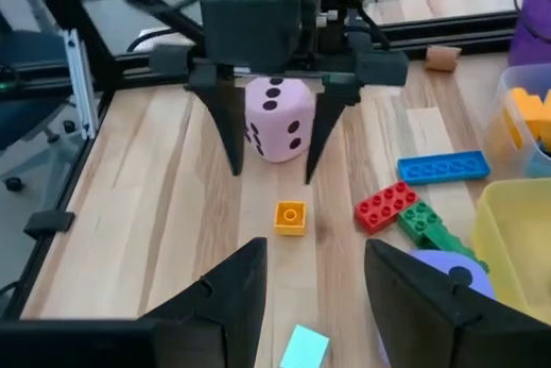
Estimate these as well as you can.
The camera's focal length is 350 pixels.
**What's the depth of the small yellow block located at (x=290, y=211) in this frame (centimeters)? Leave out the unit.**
37.7

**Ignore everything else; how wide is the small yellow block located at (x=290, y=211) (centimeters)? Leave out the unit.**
3.3

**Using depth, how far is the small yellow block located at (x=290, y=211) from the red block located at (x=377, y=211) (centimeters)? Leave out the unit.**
9.3

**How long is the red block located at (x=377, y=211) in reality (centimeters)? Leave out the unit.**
6.5

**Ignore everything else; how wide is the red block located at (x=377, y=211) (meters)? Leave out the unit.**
0.035

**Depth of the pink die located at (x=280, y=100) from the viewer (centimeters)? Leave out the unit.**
39.3

